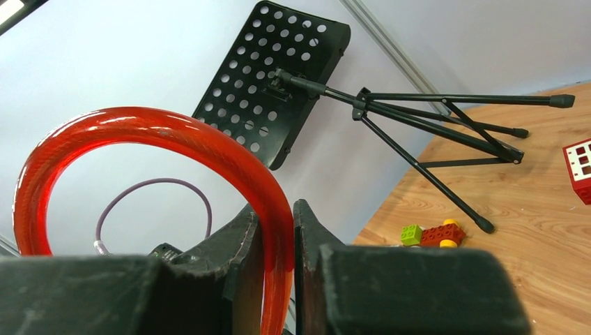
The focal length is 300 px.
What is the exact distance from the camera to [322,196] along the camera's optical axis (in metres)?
0.836

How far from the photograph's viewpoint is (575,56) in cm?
56.8

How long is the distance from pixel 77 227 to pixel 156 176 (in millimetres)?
208

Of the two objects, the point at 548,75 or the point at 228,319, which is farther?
the point at 548,75

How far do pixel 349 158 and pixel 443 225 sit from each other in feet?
1.172

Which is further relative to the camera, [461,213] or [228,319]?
[461,213]

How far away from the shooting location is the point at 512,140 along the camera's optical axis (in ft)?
1.965

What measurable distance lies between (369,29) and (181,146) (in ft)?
2.913

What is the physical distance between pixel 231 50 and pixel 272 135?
274 millimetres

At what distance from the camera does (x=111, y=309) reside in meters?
0.031

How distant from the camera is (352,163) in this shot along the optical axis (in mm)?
857

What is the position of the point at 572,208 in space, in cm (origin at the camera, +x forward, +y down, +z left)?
(41.6, 6.0, -39.3)

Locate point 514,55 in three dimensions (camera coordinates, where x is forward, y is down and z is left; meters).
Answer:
(0.647, -0.241, -0.486)

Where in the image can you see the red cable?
(174, 132)

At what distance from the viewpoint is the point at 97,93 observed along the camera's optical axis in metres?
0.701

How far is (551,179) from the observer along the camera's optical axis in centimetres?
47.2

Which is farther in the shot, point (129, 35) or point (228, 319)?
point (129, 35)

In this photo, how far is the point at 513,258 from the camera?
42.5 centimetres
